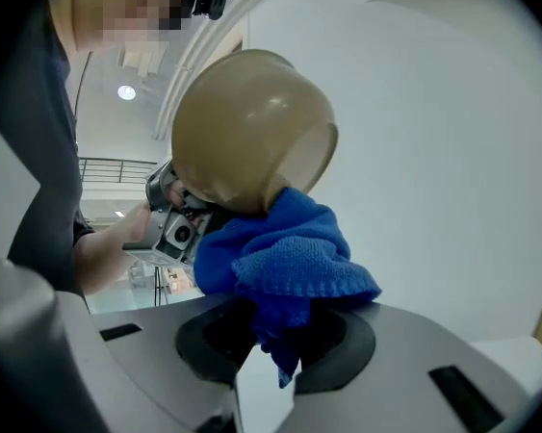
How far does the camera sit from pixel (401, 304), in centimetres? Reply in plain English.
Looking through the camera, pixel (401, 304) is about 35.1cm away.
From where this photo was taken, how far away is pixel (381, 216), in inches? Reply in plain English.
In camera coordinates, pixel (381, 216) has a depth of 16.4in.
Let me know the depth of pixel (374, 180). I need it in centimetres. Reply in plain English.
The distance from the camera to pixel (374, 180) is 42.8cm.
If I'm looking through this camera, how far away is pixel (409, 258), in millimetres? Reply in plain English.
The distance from the camera to pixel (409, 258) is 350mm.
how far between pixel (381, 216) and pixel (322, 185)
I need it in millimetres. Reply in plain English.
The real-world distance between pixel (381, 216) and pixel (322, 185) is approximately 260mm.
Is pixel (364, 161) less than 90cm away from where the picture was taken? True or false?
True
